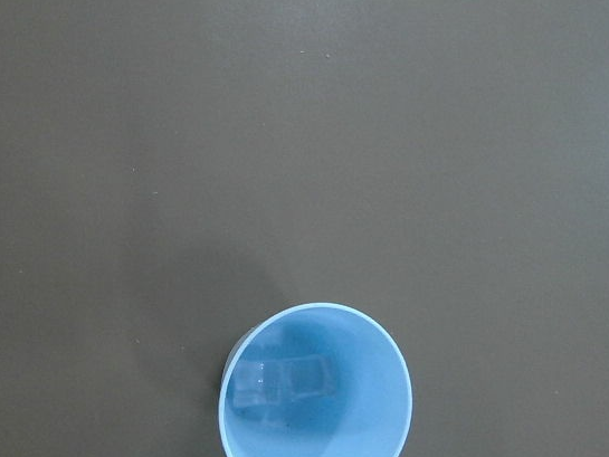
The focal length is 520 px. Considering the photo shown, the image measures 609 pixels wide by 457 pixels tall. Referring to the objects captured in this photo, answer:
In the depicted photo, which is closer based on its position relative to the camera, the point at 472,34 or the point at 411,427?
the point at 411,427

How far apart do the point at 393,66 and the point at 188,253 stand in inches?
6.59

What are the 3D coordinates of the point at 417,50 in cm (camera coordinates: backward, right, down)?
(-32.4, 7.1, -11.1)

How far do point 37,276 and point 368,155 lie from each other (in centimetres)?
18.6

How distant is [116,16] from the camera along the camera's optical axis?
0.280 metres

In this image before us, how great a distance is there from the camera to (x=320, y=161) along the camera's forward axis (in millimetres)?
297

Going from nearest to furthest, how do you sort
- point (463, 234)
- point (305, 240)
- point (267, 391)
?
point (267, 391)
point (305, 240)
point (463, 234)

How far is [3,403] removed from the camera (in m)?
0.241

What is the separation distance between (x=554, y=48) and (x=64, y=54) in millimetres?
308

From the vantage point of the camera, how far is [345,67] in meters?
0.309

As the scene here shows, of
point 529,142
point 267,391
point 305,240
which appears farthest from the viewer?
point 529,142

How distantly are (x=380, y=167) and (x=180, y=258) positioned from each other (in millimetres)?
126

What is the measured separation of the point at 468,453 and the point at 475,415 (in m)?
0.021

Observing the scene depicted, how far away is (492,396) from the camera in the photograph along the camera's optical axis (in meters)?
0.304

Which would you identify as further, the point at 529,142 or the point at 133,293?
the point at 529,142

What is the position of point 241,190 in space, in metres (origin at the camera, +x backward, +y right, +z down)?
(-0.283, -0.034, -0.021)

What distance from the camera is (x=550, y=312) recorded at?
32.2 cm

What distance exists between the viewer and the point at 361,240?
0.974 ft

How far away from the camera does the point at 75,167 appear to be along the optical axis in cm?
26.4

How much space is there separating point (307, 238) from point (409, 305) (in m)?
0.071

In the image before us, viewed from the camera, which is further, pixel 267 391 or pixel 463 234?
pixel 463 234

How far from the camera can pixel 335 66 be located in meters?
0.308

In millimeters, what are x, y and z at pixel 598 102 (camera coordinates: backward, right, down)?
(-355, 204, -88)
